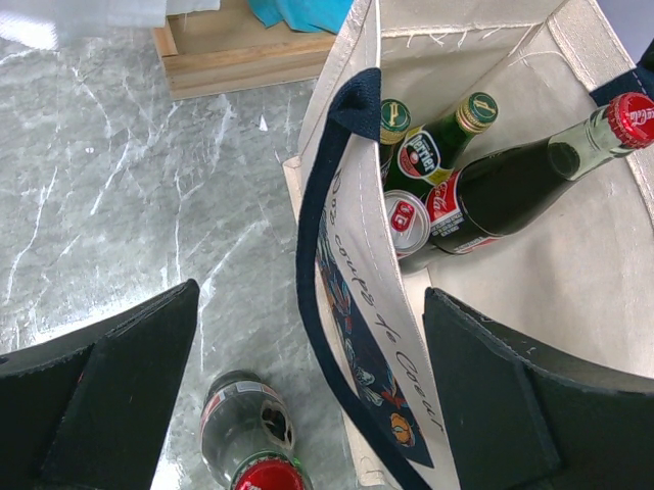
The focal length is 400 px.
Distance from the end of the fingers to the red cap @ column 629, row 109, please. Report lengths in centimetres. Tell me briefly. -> 17.5 cm in a straight line.
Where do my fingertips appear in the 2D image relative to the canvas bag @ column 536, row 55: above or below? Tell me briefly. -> The fingertips appear below the canvas bag @ column 536, row 55 in the 2D image.
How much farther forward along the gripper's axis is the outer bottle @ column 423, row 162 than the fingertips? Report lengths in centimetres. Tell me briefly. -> Approx. 19.5 cm.
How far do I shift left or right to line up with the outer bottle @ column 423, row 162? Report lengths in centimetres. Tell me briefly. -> Approximately 8.8 cm right.
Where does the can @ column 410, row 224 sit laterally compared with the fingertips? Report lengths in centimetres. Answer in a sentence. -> I'd say 7.1 cm right.
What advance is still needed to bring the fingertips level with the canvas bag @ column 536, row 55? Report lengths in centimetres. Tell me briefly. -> Approx. 18.9 cm.
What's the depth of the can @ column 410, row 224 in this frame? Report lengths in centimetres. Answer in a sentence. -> It's 31.6 cm away.
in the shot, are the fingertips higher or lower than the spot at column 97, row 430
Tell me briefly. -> The fingertips are higher in the shot.
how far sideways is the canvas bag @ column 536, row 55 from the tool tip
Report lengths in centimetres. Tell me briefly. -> Around 14.5 cm right.
